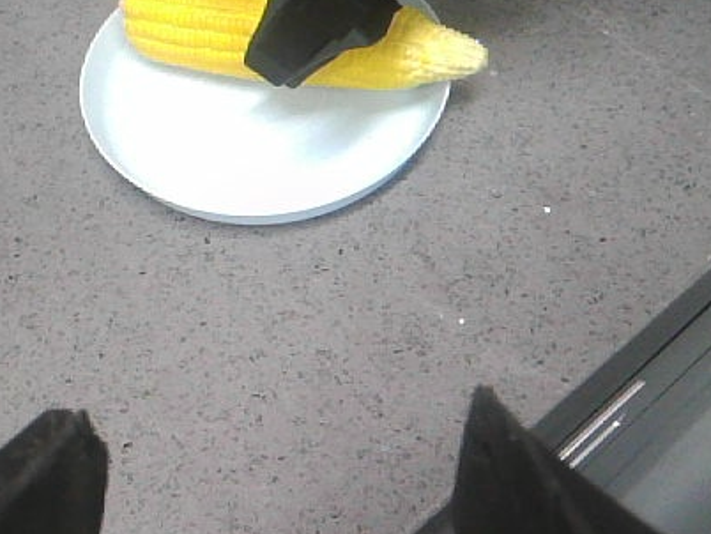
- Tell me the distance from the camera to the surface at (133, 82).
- It's roughly 44 centimetres from the lens.
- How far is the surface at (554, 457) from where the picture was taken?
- Roughly 10 centimetres from the viewpoint.
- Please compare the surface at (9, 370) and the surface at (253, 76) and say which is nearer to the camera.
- The surface at (9, 370) is closest.
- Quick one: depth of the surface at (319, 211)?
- It's about 38 centimetres away.
